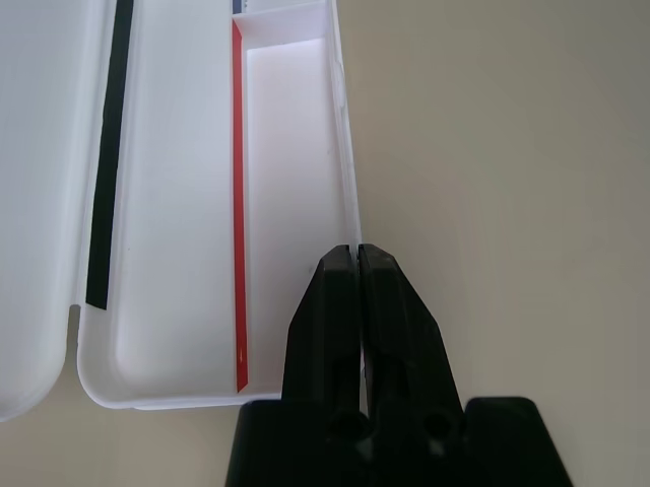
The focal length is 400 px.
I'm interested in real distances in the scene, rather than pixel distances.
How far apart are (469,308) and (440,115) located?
0.068 metres

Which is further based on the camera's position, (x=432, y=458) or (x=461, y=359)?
(x=461, y=359)

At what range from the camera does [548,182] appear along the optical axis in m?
0.135

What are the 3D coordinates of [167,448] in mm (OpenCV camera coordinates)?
(-52, 66, 130)

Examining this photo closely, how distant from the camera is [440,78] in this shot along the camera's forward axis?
14.6 cm

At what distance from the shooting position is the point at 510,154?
13.9 centimetres

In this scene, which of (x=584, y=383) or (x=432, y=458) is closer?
(x=432, y=458)

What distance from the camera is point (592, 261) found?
0.127m

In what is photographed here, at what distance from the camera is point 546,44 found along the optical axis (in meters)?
0.148

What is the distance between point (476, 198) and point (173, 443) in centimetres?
12.9

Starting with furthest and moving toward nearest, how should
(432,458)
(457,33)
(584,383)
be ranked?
(457,33)
(584,383)
(432,458)

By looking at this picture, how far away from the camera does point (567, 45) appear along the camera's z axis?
147 millimetres

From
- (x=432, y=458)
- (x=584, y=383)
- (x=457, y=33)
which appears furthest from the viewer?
(x=457, y=33)

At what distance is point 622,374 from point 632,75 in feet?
0.337

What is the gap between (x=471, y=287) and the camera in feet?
0.417

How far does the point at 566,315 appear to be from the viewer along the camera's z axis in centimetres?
12.4

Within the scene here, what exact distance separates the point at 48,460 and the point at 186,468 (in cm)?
5.1

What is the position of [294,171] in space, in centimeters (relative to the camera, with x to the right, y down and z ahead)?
(-1.2, -2.7, 14.6)

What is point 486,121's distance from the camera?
0.464 feet

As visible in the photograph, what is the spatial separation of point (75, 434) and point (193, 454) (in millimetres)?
44

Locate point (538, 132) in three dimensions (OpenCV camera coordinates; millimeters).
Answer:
(75, -40, 140)
